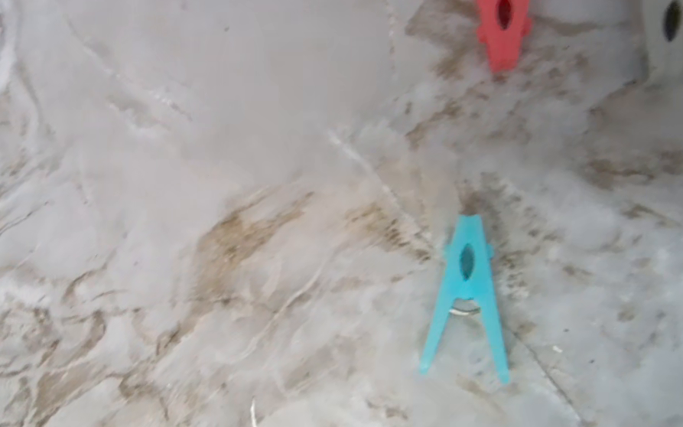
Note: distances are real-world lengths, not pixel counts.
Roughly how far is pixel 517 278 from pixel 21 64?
0.248m

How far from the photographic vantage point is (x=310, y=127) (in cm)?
21.7

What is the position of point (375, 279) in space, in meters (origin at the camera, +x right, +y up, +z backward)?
(0.012, -0.025, -0.208)

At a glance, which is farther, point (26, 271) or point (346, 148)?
point (26, 271)

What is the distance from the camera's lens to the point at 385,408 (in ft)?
0.665

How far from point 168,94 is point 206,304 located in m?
0.089

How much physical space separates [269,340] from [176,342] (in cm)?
4.6

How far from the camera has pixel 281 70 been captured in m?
0.221

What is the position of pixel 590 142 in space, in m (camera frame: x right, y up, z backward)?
(0.081, 0.020, -0.197)

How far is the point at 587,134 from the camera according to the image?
0.647 feet

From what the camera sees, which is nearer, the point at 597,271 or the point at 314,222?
the point at 597,271

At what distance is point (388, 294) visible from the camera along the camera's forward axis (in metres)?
0.206

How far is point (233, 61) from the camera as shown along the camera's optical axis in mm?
226

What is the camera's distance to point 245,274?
0.218 meters

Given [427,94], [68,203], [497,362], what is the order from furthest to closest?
[68,203], [427,94], [497,362]

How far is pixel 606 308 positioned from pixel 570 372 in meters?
0.023

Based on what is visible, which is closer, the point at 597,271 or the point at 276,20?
the point at 597,271

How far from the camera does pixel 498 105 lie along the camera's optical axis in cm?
20.3

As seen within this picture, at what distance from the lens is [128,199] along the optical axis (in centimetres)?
23.2

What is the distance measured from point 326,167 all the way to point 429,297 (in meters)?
0.062

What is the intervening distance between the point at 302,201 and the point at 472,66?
7.6 cm

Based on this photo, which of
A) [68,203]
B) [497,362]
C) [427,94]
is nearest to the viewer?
[497,362]

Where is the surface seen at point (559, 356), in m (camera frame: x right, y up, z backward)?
(0.074, -0.048, -0.193)
